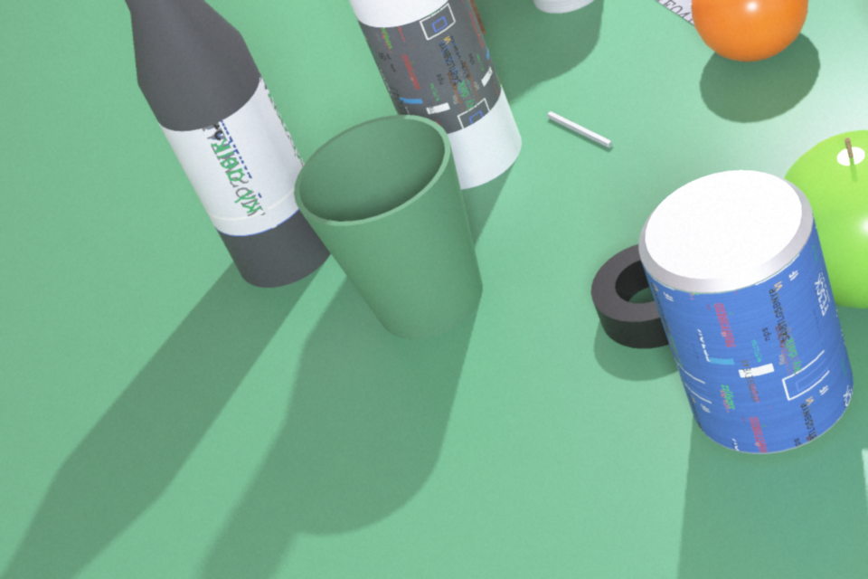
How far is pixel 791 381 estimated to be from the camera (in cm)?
76.0

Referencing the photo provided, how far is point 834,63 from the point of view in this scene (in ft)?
3.206

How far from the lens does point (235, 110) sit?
0.920 m

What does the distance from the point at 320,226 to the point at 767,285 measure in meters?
0.243

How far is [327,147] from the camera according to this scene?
0.912 metres

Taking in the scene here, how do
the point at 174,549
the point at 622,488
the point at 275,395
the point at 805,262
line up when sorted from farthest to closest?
1. the point at 275,395
2. the point at 174,549
3. the point at 622,488
4. the point at 805,262

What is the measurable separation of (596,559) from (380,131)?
0.855 ft

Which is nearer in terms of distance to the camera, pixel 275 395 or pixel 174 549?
pixel 174 549

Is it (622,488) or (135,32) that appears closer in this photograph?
(622,488)

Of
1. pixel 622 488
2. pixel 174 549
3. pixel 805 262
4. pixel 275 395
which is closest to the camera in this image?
pixel 805 262

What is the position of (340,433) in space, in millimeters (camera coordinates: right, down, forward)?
(-47, 72, 892)

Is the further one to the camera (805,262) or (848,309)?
(848,309)

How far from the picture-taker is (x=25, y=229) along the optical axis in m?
1.119

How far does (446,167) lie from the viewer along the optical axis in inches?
34.14

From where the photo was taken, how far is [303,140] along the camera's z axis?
109.0 centimetres

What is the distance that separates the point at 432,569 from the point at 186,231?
13.17 inches

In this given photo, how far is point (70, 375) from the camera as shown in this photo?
39.25 inches

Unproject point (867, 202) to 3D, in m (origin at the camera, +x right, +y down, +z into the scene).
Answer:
(0.191, -0.039, 0.785)

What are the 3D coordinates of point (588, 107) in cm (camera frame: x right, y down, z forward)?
(8.9, -10.5, 102.1)

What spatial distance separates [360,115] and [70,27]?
309 mm

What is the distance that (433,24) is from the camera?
0.933 metres

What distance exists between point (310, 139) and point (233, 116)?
0.557 ft

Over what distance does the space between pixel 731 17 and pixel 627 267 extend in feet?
0.563
